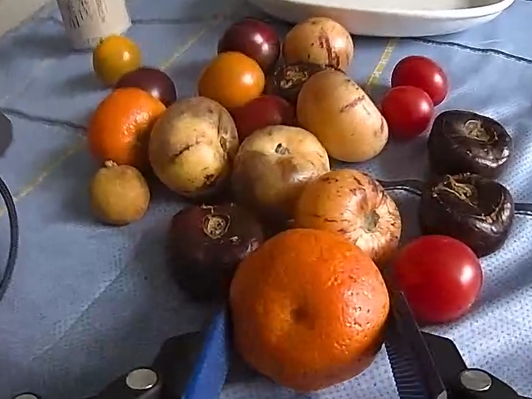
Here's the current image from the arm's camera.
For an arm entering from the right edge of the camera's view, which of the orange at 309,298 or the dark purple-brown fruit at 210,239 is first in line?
the orange

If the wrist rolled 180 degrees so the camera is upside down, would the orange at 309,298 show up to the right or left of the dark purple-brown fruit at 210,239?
left

